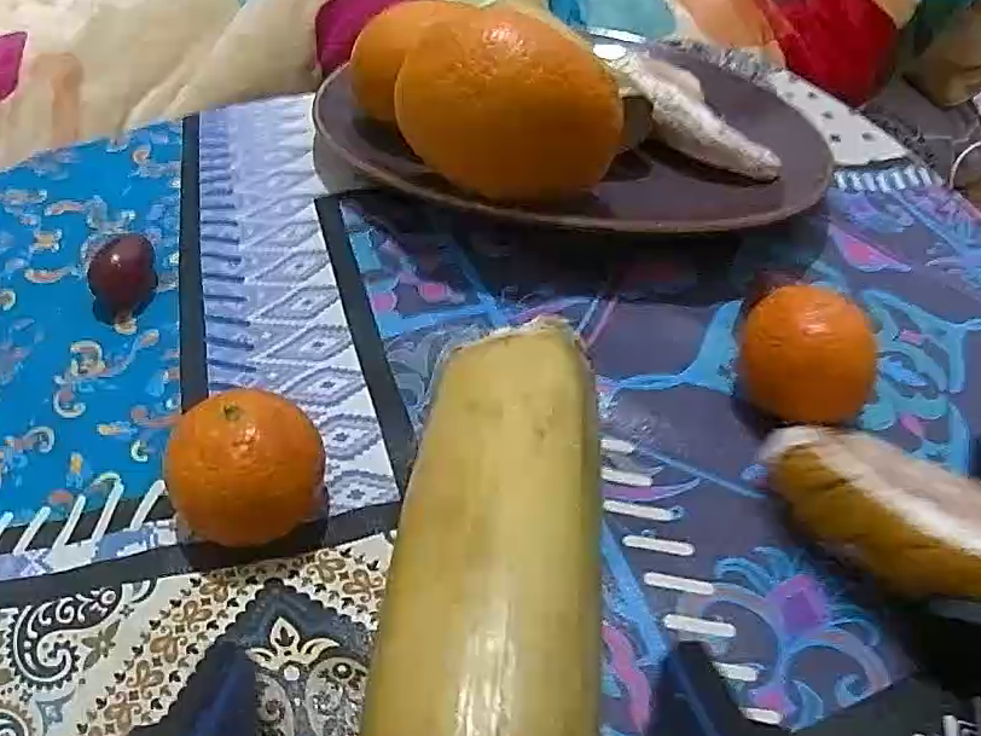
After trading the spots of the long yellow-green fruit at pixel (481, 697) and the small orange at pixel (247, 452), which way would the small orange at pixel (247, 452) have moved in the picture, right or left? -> right
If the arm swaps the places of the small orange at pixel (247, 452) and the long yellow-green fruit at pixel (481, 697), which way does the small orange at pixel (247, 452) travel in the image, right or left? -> right
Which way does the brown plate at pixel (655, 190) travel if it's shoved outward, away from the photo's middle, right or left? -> right
